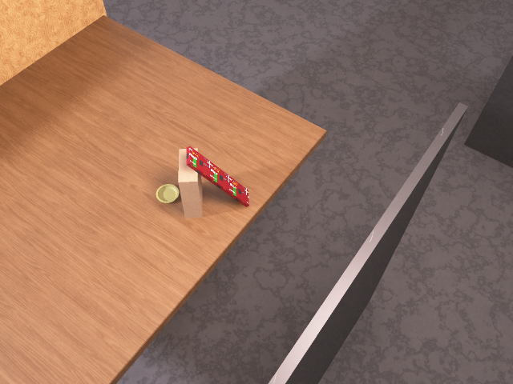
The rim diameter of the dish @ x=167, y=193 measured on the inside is 5 cm.
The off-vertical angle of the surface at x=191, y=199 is 0 degrees.
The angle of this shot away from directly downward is 35 degrees.
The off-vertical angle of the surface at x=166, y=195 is 89 degrees.
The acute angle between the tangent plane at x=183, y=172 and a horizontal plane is 0 degrees.
